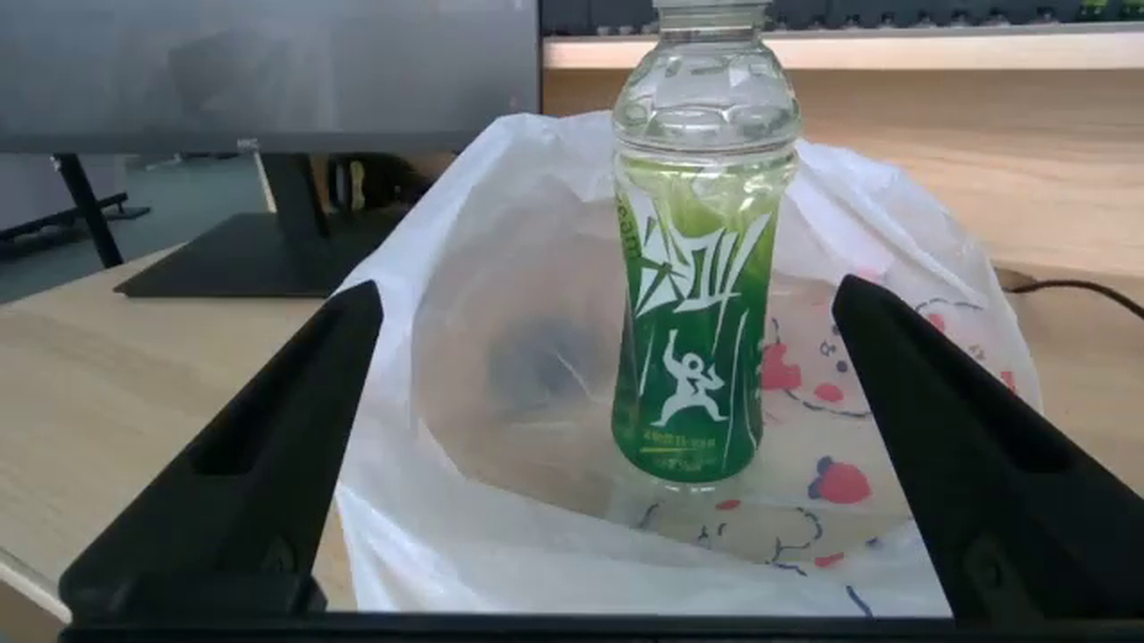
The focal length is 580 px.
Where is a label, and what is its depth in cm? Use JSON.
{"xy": [698, 215], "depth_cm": 17.9}
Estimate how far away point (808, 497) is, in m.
0.247
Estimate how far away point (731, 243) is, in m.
0.186
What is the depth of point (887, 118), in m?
0.429
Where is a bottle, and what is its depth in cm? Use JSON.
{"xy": [705, 115], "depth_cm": 16.3}
